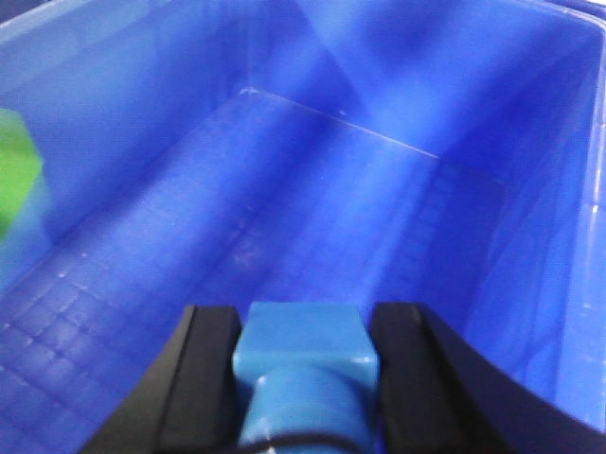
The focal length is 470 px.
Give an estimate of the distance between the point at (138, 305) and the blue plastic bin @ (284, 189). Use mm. ~157 mm
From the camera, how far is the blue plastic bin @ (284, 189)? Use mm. ~423 mm
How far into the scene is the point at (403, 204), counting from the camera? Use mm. ~421 mm
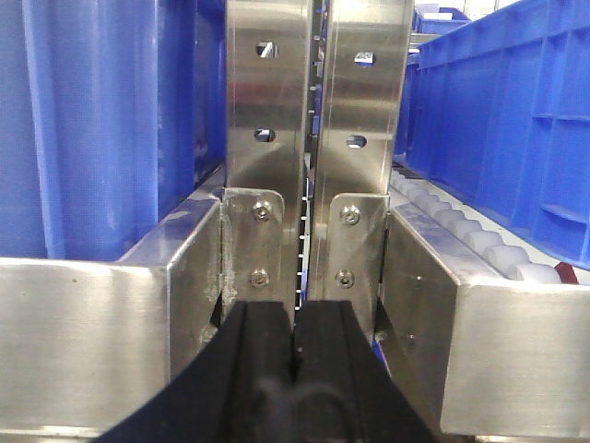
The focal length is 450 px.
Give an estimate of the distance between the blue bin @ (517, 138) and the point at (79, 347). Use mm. ~303 mm
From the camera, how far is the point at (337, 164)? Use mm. ~265 mm
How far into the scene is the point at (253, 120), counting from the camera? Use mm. ~263 mm
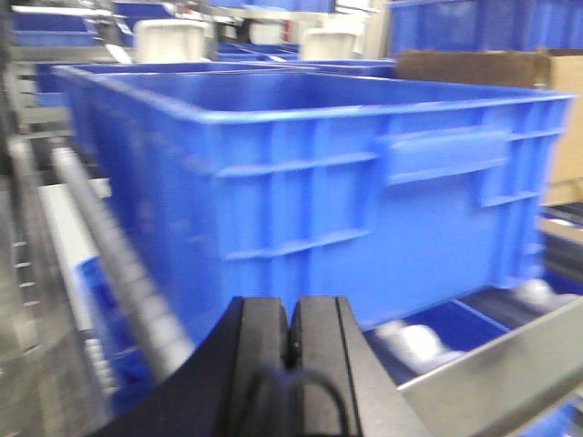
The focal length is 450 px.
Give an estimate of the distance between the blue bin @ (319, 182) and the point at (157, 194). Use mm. ~130 mm
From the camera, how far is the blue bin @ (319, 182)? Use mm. ~255 mm
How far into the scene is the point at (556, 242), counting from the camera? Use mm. ~462 mm
